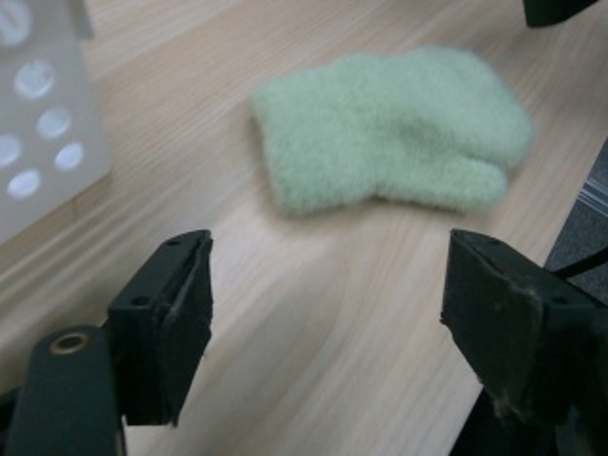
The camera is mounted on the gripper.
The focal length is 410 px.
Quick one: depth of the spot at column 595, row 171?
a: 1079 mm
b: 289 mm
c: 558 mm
a
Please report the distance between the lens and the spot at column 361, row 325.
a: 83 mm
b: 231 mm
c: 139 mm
c
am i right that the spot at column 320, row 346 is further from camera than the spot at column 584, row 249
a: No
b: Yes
a
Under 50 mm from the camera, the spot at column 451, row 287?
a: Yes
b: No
b
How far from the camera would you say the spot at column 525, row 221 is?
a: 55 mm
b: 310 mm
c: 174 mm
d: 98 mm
c
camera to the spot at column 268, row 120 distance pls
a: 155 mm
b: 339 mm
a
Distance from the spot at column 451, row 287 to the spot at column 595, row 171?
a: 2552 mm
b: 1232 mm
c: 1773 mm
b
